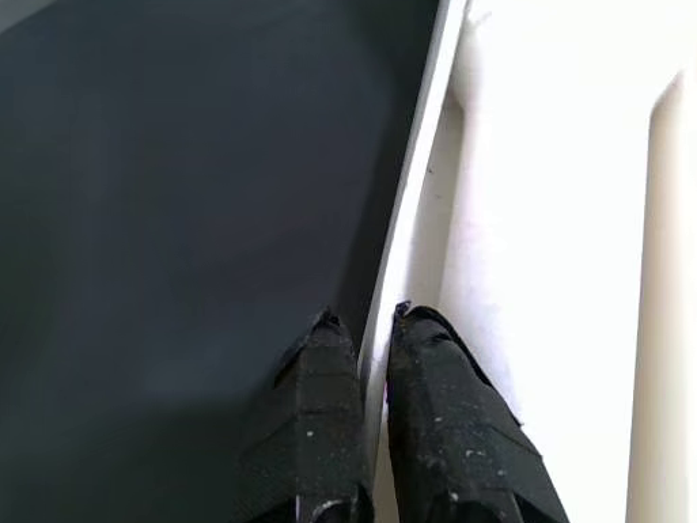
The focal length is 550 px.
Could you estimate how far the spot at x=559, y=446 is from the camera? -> 10.1 centimetres
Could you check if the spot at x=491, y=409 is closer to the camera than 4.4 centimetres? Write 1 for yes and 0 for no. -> 0
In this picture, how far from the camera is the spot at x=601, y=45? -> 13.3 centimetres
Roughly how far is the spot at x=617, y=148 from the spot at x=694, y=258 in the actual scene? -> 2.9 centimetres
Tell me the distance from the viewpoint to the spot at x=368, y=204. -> 11.4 centimetres
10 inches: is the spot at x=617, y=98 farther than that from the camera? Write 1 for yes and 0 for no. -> 0
